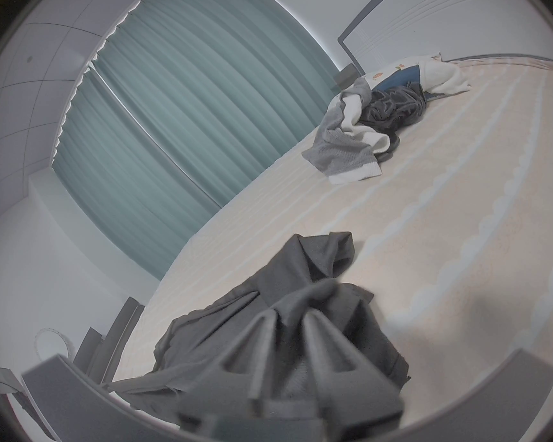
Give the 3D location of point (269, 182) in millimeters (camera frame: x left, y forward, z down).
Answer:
(34, 744, -174)

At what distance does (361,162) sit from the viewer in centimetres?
24.9

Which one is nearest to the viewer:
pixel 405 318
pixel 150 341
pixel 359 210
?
pixel 405 318

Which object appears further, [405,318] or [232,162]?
[232,162]

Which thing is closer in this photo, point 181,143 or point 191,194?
point 181,143

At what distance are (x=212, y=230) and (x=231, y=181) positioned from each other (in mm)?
836

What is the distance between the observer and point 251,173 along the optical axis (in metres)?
1.55

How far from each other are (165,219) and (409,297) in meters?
2.13

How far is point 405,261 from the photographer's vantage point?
4.76 inches

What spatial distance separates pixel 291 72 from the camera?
1142 mm

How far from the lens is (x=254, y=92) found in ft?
3.97

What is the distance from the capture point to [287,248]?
16.7 cm

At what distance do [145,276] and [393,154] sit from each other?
2.93m

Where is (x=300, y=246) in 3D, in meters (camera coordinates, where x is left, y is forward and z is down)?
(-0.023, 0.159, 0.025)

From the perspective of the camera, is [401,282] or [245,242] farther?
[245,242]

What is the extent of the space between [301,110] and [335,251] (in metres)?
1.54

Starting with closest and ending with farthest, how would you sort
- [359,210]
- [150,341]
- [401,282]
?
[401,282], [359,210], [150,341]

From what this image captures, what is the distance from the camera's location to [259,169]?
5.031 ft

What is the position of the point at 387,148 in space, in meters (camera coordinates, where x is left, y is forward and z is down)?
(-0.187, 0.234, -0.124)

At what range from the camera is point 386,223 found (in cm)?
16.4

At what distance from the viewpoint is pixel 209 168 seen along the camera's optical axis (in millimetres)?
1498

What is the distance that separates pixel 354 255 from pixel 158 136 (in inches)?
73.87

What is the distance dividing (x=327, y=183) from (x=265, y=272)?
9.39 inches
